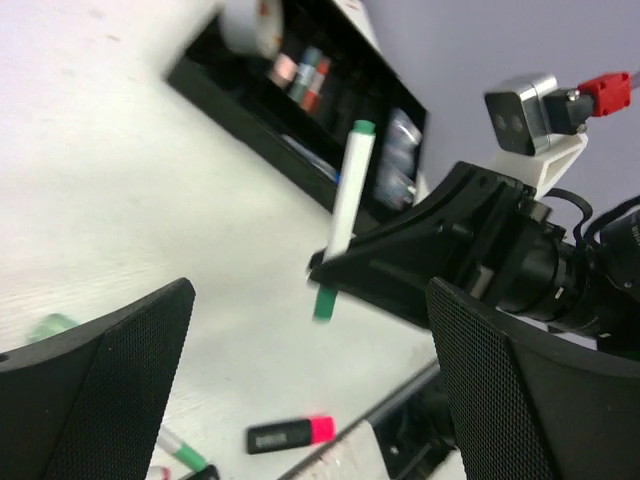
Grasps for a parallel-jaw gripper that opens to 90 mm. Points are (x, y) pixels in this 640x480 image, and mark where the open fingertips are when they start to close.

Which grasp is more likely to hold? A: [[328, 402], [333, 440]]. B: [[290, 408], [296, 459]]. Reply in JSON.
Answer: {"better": "B", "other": "slips"}

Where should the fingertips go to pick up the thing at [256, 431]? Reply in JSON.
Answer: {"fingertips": [[290, 409], [291, 458]]}

